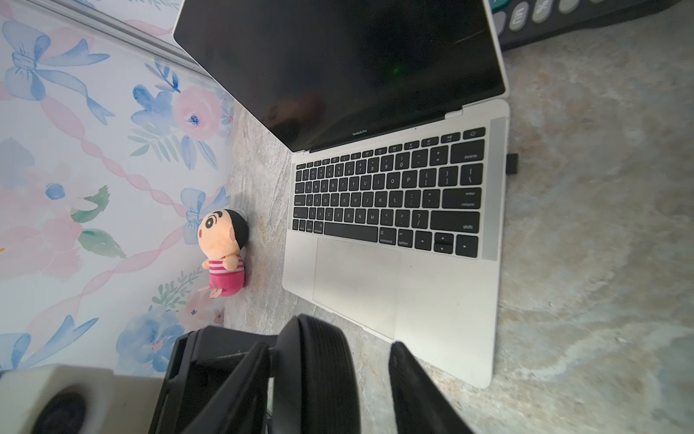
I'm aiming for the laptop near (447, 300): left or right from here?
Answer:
Relative to the end effector, the laptop near (447, 300) falls on the right.
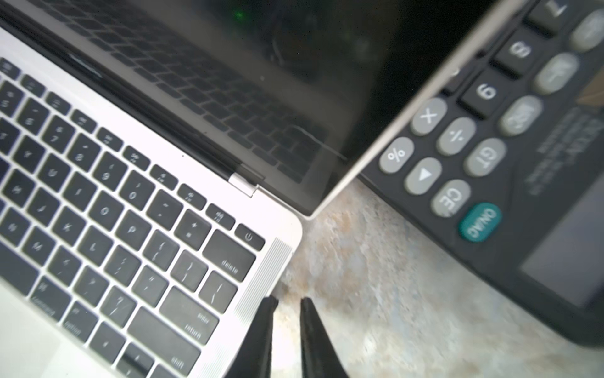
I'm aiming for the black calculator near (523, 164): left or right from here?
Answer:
Relative to the end effector, the black calculator near (523, 164) falls on the right.
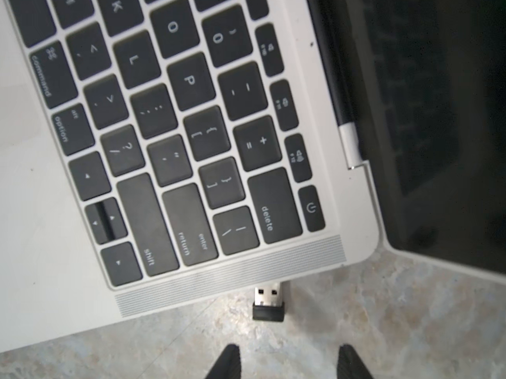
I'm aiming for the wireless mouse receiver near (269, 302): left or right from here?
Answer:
Relative to the end effector, the wireless mouse receiver near (269, 302) falls on the left.
